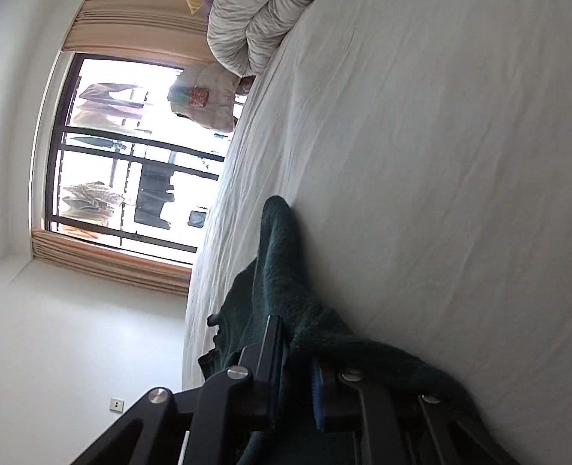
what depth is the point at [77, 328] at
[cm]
Depth: 143.1 centimeters.

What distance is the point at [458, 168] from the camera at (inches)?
2.9 inches, roughly.

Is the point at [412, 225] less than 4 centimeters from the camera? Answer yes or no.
no

